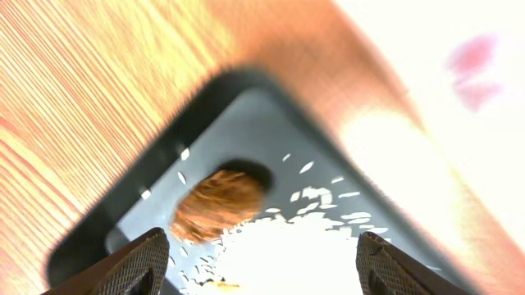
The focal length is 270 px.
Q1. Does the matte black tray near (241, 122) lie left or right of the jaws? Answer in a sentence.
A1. Relative to the gripper, the matte black tray is on the left.

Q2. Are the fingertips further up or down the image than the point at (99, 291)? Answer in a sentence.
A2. The fingertips are further up in the image.

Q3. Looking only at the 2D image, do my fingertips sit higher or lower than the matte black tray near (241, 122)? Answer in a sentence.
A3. The fingertips are lower in the 2D image.

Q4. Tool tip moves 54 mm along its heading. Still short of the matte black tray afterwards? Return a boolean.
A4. True

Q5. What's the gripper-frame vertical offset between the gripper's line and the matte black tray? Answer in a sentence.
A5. In the tool frame, the matte black tray's up/down displacement from the approach line is 13 mm up.

